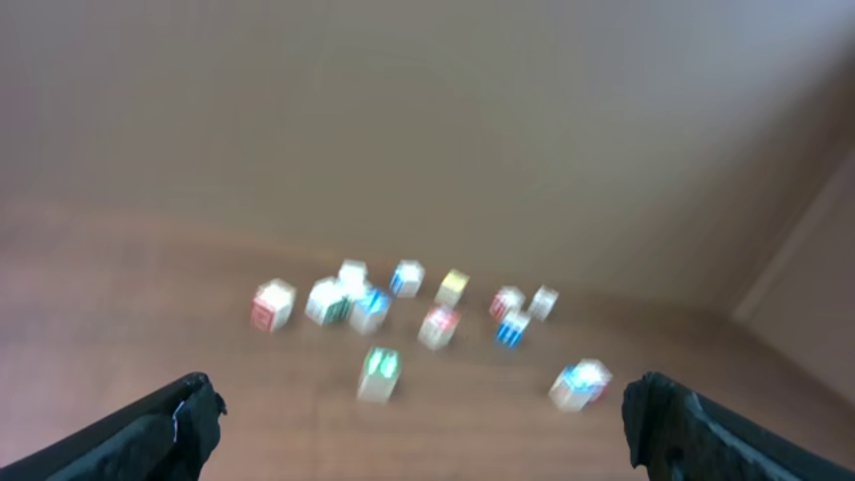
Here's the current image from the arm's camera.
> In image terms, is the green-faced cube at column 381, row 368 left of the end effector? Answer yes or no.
Yes.
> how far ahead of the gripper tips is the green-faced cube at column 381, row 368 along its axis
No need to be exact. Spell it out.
Twenty-four centimetres.
